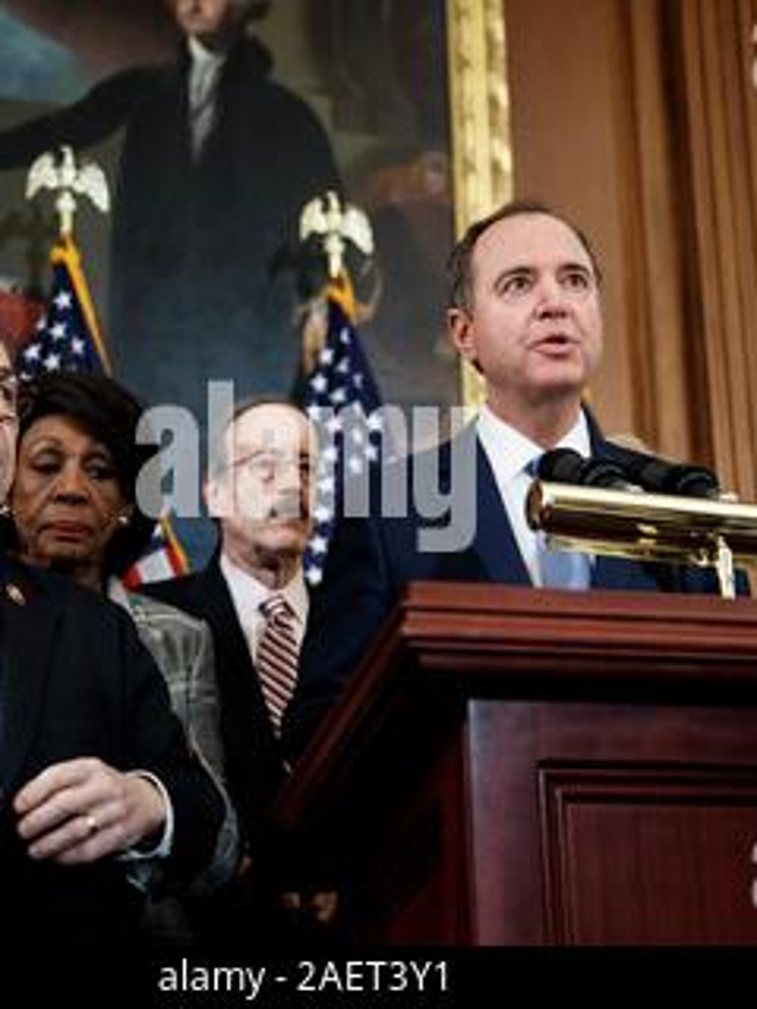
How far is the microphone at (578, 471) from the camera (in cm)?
266.2
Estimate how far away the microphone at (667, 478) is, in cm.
275.0
